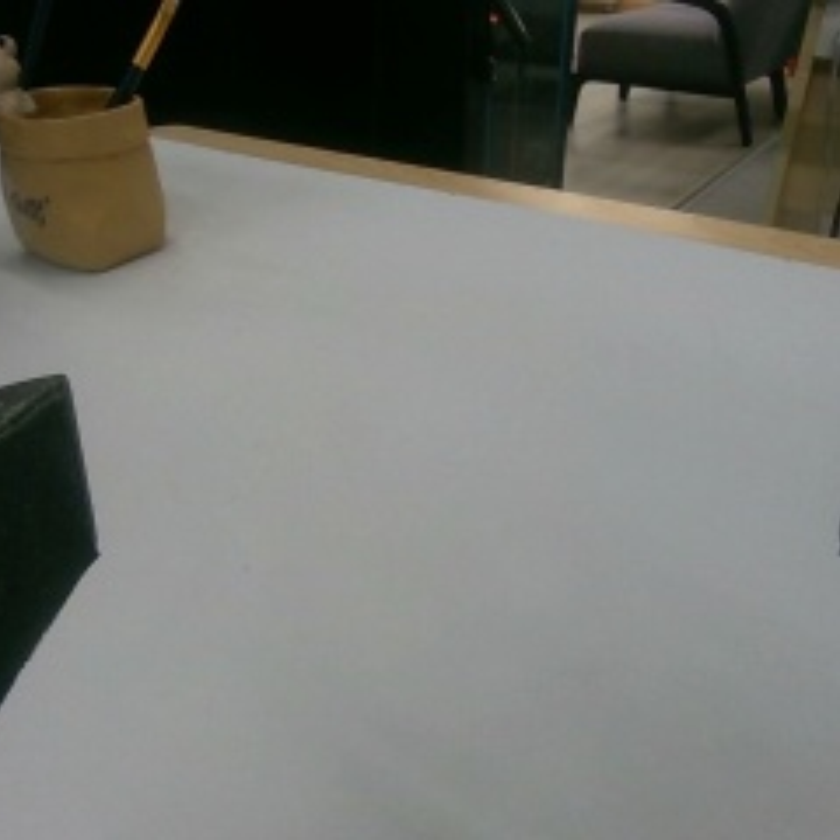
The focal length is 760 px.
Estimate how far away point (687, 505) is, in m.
0.230
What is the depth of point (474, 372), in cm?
30.0
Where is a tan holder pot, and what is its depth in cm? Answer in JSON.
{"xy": [82, 180], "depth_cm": 36.5}
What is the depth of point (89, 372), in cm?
30.9
